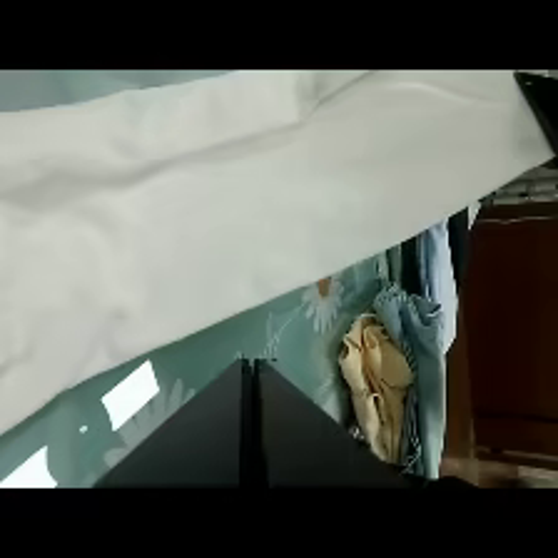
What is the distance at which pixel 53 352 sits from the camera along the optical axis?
0.326m

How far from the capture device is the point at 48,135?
325 mm

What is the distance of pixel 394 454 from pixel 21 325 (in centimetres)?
52.0

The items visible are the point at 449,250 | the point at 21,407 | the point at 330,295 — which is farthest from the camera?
the point at 449,250

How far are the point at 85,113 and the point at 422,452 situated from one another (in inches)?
20.39

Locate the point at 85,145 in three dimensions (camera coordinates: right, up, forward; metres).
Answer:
(-0.101, 0.083, 0.347)

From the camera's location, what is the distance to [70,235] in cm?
33.7

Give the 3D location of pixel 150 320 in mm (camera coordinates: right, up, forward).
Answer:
(-71, -20, 387)

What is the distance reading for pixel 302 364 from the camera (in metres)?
0.614

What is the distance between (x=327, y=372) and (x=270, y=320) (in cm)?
14.9

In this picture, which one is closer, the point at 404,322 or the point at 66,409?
the point at 66,409

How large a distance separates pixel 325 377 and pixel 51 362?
39.0cm

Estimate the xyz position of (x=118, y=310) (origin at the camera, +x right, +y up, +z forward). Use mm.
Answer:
(-86, -13, 363)

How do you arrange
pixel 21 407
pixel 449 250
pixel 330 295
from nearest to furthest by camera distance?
pixel 21 407 < pixel 330 295 < pixel 449 250

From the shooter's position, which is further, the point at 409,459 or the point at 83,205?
the point at 409,459

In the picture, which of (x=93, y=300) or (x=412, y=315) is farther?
(x=412, y=315)

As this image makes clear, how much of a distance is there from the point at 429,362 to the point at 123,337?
46.3 cm

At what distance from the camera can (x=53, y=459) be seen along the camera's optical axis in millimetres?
330

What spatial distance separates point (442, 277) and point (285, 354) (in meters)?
0.428

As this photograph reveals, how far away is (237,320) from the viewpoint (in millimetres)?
501

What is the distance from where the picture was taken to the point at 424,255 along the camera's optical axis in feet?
3.006

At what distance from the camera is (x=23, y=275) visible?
31.2cm

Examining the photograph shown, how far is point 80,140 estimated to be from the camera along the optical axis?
34.4 cm
